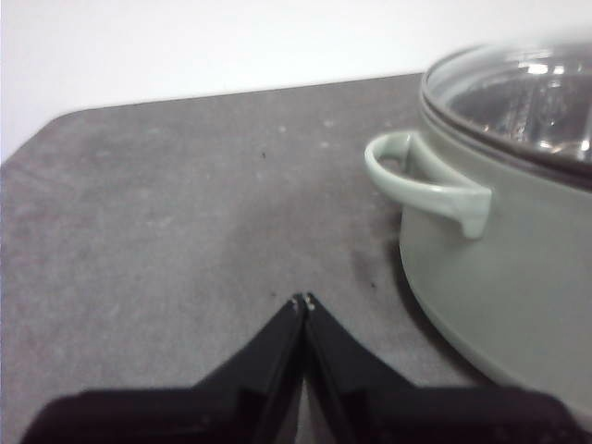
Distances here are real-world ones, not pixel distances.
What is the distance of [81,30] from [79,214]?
421 mm

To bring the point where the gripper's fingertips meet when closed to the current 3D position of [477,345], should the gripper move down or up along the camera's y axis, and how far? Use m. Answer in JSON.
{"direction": "down", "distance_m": 0.035}

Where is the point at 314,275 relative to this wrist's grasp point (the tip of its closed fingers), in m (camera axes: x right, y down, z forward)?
(0.009, 0.014, 0.193)

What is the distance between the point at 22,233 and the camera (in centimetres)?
40.8

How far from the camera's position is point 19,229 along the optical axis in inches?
16.33

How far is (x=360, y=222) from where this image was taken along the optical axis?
38.2 cm

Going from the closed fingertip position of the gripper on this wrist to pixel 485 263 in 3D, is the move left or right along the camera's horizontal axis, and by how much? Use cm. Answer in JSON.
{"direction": "right", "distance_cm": 8.1}

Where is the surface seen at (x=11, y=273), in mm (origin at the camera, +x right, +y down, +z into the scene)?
(-245, 43, 355)

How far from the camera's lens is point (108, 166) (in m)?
0.525

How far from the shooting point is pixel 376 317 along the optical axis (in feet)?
0.934

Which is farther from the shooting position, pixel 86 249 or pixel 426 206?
pixel 86 249

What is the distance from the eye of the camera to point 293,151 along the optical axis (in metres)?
0.526

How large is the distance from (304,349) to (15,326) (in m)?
0.283

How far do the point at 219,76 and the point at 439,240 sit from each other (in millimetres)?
642

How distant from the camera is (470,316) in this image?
0.209m

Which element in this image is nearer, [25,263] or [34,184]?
[25,263]

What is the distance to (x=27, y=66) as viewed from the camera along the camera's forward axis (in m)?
0.707

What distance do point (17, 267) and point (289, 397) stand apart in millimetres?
356

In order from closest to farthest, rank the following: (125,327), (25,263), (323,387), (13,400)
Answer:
(323,387) → (13,400) → (125,327) → (25,263)

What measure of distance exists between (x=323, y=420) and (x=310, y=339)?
0.060 feet

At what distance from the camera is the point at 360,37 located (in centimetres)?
74.6

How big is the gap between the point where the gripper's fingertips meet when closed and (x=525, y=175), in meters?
0.100

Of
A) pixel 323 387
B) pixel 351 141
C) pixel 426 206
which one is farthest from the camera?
pixel 351 141

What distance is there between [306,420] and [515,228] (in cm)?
14.6

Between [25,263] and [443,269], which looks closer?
[443,269]

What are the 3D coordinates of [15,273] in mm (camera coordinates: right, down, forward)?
(-243, 43, 356)

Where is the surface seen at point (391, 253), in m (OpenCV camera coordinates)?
(0.072, 0.025, 0.339)
